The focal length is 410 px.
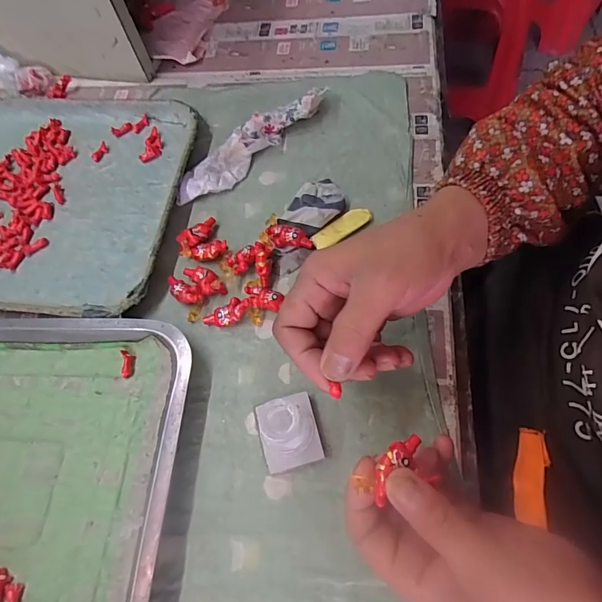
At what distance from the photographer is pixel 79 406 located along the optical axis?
13.07 inches

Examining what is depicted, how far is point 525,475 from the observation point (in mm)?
302

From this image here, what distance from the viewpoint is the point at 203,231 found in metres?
0.388

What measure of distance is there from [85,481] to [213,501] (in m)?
0.097

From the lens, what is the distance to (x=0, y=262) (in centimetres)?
39.9

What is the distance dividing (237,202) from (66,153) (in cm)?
20.1

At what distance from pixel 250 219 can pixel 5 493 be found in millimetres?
293

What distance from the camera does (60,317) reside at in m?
0.350

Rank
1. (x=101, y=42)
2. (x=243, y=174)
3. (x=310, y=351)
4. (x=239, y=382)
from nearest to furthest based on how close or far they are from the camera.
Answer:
1. (x=310, y=351)
2. (x=239, y=382)
3. (x=243, y=174)
4. (x=101, y=42)

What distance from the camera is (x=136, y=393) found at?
33.0 cm

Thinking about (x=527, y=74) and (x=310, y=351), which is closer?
(x=310, y=351)

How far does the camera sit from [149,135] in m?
0.463

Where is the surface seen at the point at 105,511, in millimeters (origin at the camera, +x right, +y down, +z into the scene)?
(-138, 149, 293)

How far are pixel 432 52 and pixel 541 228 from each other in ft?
0.939

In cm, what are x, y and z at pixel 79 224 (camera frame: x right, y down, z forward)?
(-21.7, -7.5, 41.7)

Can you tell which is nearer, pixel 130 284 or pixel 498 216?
pixel 498 216

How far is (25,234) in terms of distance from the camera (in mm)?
412

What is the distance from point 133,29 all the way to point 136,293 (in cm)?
32.1

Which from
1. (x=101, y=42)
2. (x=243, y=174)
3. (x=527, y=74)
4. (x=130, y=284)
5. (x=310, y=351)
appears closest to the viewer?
(x=310, y=351)

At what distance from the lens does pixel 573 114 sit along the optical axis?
0.965 feet

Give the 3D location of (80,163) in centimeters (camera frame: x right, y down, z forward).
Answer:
(-23.5, -14.6, 45.4)

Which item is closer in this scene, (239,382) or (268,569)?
(268,569)

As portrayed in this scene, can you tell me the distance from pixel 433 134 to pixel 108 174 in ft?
1.115
